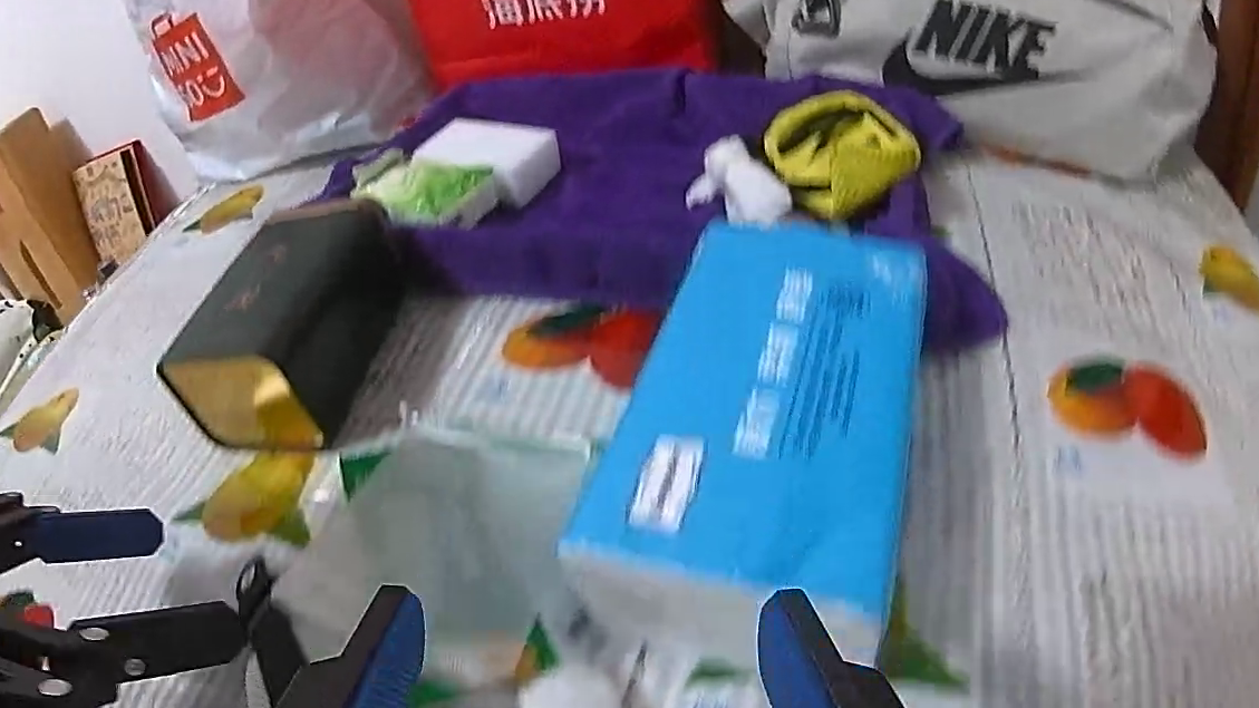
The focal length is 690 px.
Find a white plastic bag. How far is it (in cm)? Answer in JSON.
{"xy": [277, 66], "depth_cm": 43.8}
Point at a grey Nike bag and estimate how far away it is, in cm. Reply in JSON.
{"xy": [1069, 46], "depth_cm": 30.1}
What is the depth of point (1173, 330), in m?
0.25
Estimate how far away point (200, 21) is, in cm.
39.7
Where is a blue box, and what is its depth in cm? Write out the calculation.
Position in the image: (754, 464)
Edges: (622, 420), (907, 468)
Size in the image = √((907 - 622)² + (468 - 420)²) = 289 px
Physical size ≈ 8.2 cm
Distance = focal length × physical size / size in the image = 690 × 8.2 / 289 = 19.6 cm
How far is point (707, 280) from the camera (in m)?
0.24
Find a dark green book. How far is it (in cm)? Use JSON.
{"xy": [271, 364], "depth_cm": 25.7}
